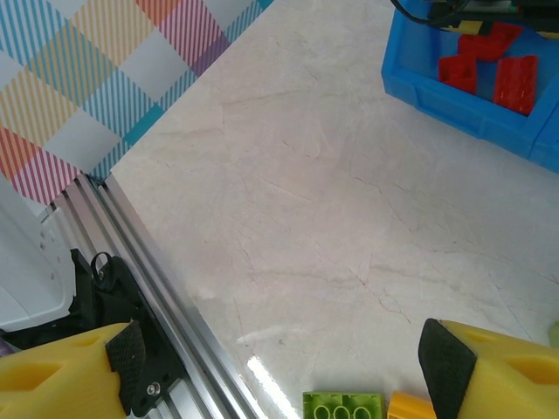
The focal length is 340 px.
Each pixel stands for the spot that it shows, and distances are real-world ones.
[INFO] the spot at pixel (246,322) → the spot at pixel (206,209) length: 15.5 centimetres
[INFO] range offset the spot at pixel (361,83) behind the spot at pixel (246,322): 6.2 centimetres
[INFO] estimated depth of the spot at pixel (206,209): 44.0 centimetres
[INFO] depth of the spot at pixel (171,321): 39.6 centimetres
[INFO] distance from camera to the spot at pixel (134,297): 41.6 centimetres
